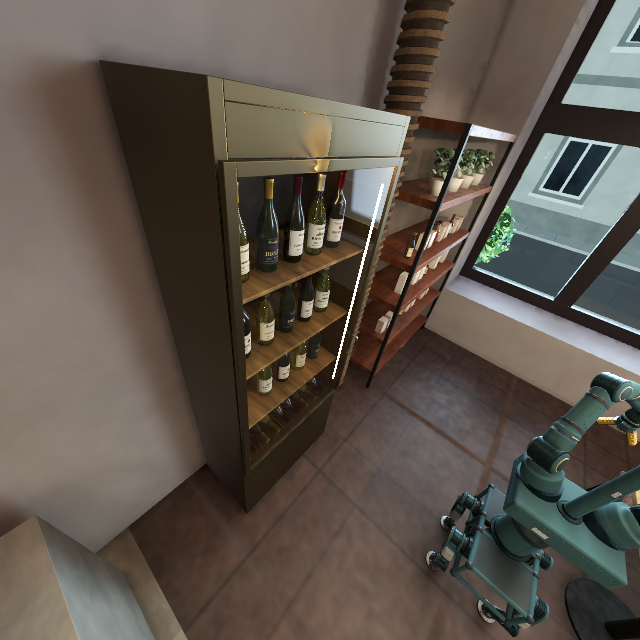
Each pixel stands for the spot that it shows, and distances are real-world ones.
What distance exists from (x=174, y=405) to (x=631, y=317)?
6955 mm

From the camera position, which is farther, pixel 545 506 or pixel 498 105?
pixel 498 105

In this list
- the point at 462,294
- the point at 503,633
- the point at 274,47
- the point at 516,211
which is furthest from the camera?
the point at 516,211

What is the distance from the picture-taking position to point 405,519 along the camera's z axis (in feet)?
6.03

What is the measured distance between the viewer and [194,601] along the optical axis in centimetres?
141.6

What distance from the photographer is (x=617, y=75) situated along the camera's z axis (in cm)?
650.7

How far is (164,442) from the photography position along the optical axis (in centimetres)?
149.3

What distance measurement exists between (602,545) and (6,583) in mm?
2012

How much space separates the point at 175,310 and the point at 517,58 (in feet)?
10.24

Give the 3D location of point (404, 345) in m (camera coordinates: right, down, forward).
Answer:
(1.020, 0.308, 3.261)

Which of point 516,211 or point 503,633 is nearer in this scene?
point 503,633

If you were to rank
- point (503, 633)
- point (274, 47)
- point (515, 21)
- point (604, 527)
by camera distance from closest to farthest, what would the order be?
point (274, 47)
point (604, 527)
point (503, 633)
point (515, 21)

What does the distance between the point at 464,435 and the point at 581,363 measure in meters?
1.44

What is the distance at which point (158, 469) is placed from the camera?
1.57m

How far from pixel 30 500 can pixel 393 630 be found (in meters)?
1.83

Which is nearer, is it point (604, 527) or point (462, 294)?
point (604, 527)

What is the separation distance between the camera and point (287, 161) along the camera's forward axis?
0.61m

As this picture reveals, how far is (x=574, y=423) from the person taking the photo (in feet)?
3.53

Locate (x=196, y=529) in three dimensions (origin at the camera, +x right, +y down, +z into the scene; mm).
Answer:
(-752, 1276, 1646)

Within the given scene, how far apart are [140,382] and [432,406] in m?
2.42

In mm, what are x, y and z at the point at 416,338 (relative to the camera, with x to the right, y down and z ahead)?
(1214, 233, 3399)

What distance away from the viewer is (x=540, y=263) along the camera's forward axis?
615.3 centimetres

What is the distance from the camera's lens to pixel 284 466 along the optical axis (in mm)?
1861
